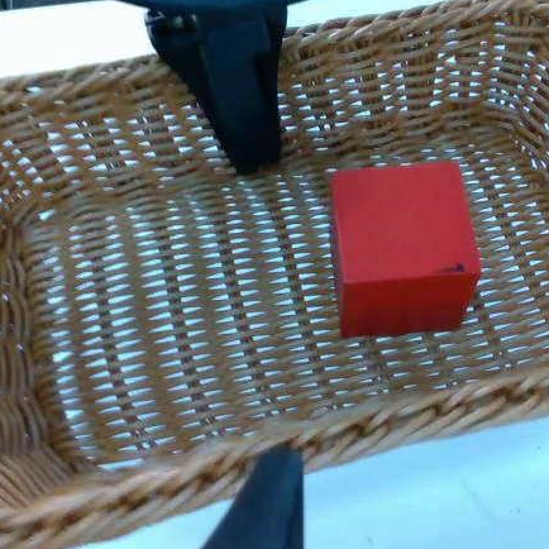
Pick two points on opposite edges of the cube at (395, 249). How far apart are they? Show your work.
True size ≈ 5.5 cm
Opposite edges: (336, 255), (475, 243)
Size in the image = √((475 - 336)² + (255 - 243)²) = 140 px
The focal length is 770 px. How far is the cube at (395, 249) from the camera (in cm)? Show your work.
Distance = focal length · true size / size in the image = 770 · 5.5 / 140 = 30.2 cm
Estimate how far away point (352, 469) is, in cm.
50.9
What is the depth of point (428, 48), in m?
0.361
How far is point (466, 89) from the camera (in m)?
0.382
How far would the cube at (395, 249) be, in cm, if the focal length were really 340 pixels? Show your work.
Distance = focal length · true size / size in the image = 340 · 5.5 / 140 = 13.4 cm
